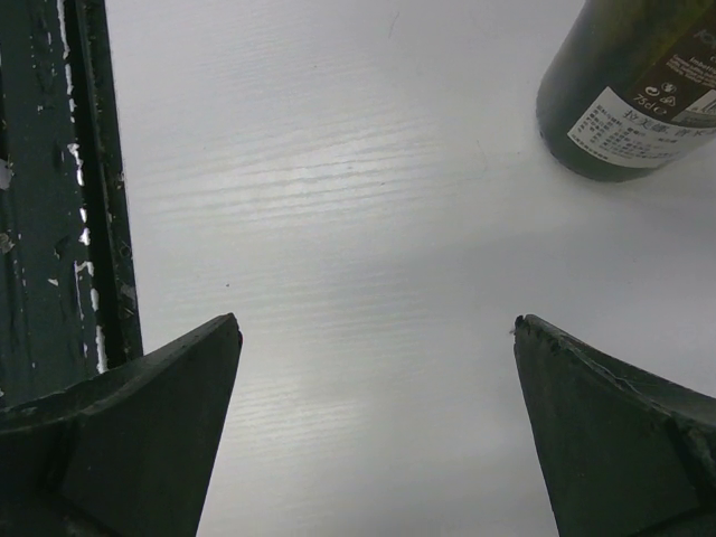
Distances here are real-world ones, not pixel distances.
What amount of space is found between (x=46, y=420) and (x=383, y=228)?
0.627ft

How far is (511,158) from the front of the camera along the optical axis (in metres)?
0.24

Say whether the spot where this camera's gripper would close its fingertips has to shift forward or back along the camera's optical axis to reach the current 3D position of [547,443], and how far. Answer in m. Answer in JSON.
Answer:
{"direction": "back", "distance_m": 0.032}

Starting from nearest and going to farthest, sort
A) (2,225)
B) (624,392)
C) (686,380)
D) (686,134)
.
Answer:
(624,392) < (686,134) < (686,380) < (2,225)

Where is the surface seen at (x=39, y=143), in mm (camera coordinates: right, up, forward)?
(-174, 68, 272)

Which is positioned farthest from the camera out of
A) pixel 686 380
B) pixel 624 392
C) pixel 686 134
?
pixel 686 380

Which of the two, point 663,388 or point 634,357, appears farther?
point 634,357

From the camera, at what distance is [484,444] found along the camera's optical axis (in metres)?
0.23

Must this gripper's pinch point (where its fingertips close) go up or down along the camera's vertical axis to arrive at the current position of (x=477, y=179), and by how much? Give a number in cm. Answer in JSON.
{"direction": "up", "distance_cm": 6.3}

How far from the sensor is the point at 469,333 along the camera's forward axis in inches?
9.45

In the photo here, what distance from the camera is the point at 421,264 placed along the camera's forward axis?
245 mm

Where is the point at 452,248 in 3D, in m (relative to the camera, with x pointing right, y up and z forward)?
(0.048, 0.010, 0.244)

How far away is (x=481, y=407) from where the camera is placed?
0.24 m

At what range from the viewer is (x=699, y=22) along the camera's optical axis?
0.382 ft

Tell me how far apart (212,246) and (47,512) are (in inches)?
7.86

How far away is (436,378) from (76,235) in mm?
205

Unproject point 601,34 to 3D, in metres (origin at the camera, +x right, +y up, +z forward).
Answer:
(0.080, 0.077, 0.155)

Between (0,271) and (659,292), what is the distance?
343 millimetres

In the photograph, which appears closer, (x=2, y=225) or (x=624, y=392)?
(x=624, y=392)

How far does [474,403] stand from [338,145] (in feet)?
0.49

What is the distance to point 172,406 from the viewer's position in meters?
0.10

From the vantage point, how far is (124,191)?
267 millimetres

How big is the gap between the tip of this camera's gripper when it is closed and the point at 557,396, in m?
0.06

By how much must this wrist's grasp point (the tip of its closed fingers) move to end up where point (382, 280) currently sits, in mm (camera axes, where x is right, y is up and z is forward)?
(7, 11, 98)

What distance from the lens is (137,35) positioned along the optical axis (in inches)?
10.74

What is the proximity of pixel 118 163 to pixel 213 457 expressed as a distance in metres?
0.20

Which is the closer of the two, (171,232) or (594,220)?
(594,220)
